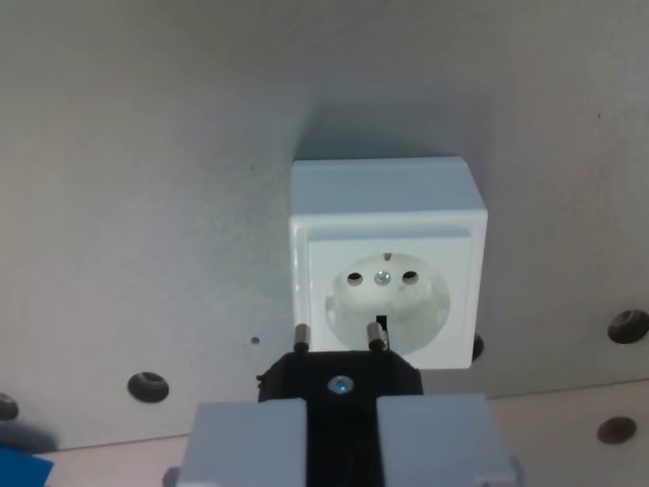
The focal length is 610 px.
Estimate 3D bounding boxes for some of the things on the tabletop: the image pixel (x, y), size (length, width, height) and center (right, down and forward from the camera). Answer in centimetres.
- white power socket: [402, 241]; [5.9, 5.9, 5.1]; [2.0, 0.5, 21.7] cm

